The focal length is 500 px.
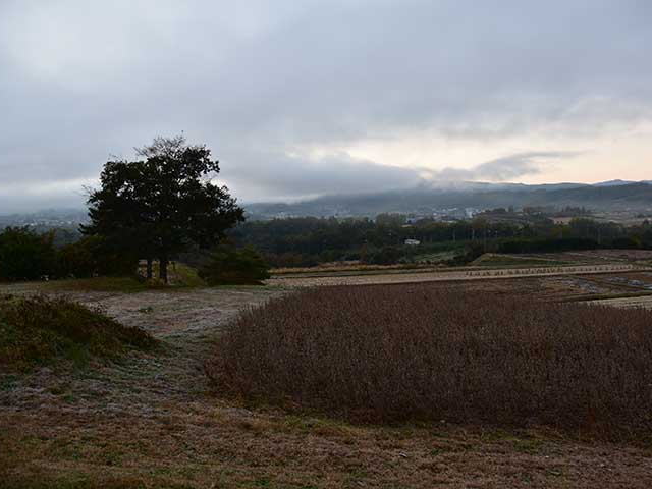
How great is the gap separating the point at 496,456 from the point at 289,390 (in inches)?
118

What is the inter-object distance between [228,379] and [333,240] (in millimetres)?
62875

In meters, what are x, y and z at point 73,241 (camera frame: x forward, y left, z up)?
(22.02, 10.84, 0.11)

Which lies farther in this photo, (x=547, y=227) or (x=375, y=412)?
(x=547, y=227)

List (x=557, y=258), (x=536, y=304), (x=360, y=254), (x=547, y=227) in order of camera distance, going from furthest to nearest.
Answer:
(x=547, y=227)
(x=360, y=254)
(x=557, y=258)
(x=536, y=304)

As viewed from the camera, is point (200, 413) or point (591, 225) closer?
point (200, 413)

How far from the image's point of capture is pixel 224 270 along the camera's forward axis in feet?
93.6

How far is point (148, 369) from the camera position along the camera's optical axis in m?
7.81

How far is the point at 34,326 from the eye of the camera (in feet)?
25.9

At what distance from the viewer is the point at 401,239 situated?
7815 centimetres

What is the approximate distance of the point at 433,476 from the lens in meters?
4.41

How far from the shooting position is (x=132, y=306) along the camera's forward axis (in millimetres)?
14515

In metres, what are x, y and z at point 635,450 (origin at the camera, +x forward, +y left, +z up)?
(5.46, -3.42, -2.28)

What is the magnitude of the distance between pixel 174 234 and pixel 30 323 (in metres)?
11.8

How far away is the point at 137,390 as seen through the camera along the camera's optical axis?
6.71m

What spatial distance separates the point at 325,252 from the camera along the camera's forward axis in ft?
212

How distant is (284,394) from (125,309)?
333 inches

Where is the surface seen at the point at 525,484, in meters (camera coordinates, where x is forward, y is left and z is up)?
(4.30, -1.73, -2.08)

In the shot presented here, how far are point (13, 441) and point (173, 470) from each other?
5.15 feet

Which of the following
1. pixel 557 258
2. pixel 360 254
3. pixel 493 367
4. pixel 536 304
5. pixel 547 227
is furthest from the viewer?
pixel 547 227

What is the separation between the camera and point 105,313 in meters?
11.6

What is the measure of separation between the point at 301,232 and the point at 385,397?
73549 mm

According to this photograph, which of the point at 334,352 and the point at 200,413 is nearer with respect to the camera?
the point at 200,413
